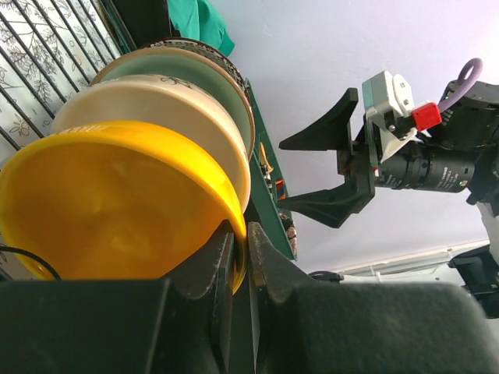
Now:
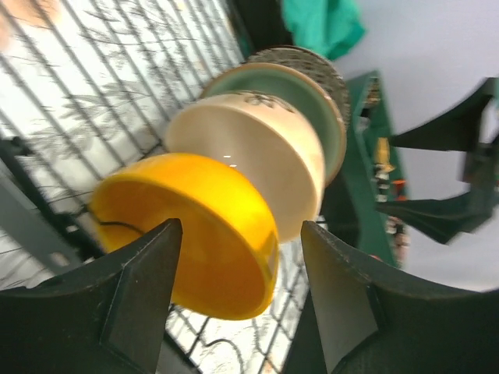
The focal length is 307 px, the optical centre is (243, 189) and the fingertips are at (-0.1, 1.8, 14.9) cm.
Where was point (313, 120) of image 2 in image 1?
[224, 106]
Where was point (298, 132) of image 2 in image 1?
[220, 112]
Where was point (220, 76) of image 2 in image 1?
[111, 65]
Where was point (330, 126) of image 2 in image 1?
[240, 113]
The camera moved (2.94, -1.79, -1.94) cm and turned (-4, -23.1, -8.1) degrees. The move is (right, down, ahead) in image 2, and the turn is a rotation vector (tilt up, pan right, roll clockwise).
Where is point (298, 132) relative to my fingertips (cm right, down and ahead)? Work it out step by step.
In image 1: (220, 112)
Lens distortion: small
Without the rotation = (220, 112) rotated by (4, 23.1, 8.1) degrees = (362, 90)
Shift in x = 362 - 298 = 64 px
Pixels from centre = 362 - 243 = 119 px
Depth = (focal length * move right - pixels from centre * move ahead) / shift = (307 * 2.94 - 119 * (-1.94)) / 64 = (902.58 - (-230.86)) / 64 = 1133.44 / 64 = 17.7 cm
Right of the camera = (x - centre x) * depth / focal length = (298 - 243) * 17.7 / 307 = 3.2 cm
Down from the camera = (y - centre y) * depth / focal length = (132 - 189) * 17.7 / 307 = -3.3 cm
From the fingertips = (right, down, depth) - fingertips = (3.2, -3.3, 17.7) - (-0.1, 1.8, 14.9) = (3.3, -5.1, 2.8) cm
Would the fingertips close on that exact spot? no
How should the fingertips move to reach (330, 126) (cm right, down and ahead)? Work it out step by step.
In image 1: (240, 113)
Lens distortion: small
Without the rotation = (240, 113) rotated by (4, 23.1, 8.1) degrees = (386, 91)
Shift in x = 386 - 330 = 56 px
Pixels from centre = 386 - 243 = 143 px
Depth = (focal length * move right - pixels from centre * move ahead) / shift = (307 * 2.94 - 143 * (-1.94)) / 56 = (902.58 - (-277.42)) / 56 = 1180 / 56 = 21.1 cm
Right of the camera = (x - centre x) * depth / focal length = (330 - 243) * 21.1 / 307 = 6.0 cm
Down from the camera = (y - centre y) * depth / focal length = (126 - 189) * 21.1 / 307 = -4.3 cm
From the fingertips = (right, down, depth) - fingertips = (6.0, -4.3, 21.1) - (-0.1, 1.8, 14.9) = (6.1, -6.1, 6.2) cm
Would the fingertips close on that exact spot? no
